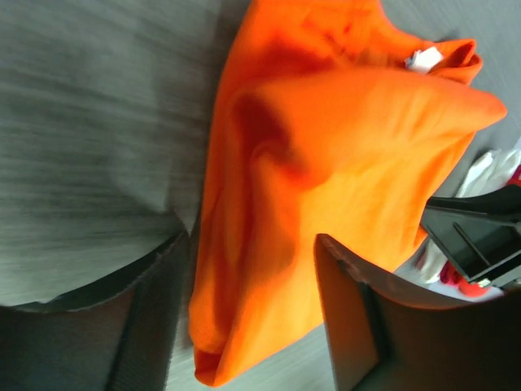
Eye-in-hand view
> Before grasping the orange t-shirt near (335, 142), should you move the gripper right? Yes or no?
yes
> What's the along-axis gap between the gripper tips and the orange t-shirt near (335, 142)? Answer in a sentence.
Along the tool axis, the orange t-shirt near (335, 142) sits beyond the tool tip by 1.4 inches.
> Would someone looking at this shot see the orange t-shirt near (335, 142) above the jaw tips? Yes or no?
Yes.
